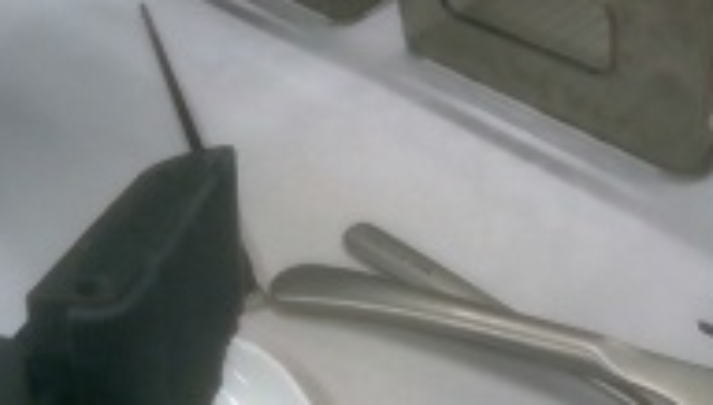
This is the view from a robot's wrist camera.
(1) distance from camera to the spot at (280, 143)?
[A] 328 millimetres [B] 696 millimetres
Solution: A
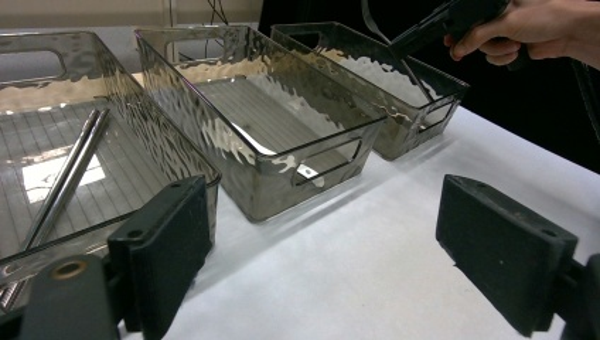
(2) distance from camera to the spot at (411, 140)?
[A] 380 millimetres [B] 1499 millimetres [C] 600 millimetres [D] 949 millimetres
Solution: A
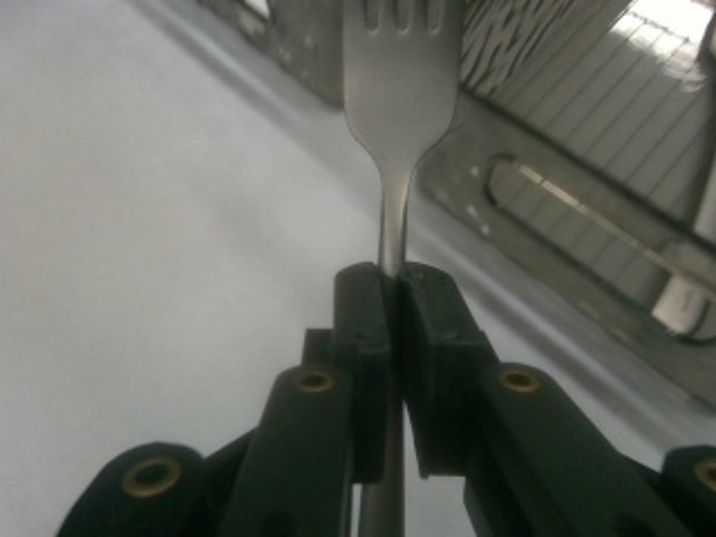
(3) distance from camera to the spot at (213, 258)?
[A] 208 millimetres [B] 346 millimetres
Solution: A
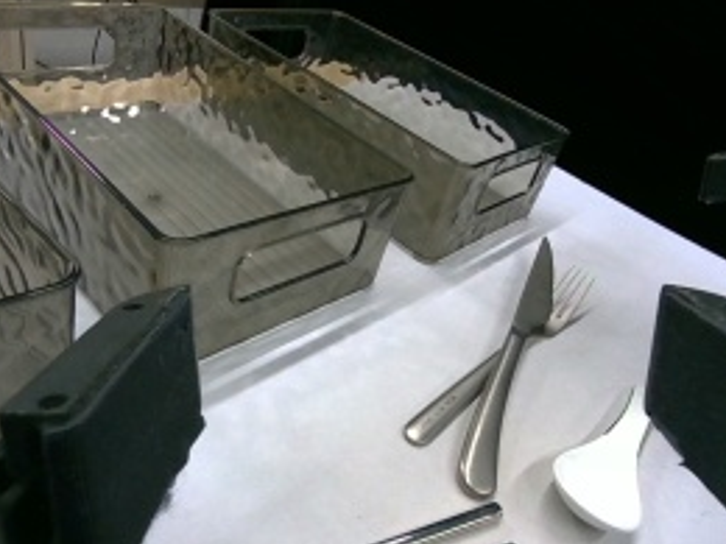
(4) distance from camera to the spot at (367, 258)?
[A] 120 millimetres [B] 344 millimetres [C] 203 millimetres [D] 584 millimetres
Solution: B
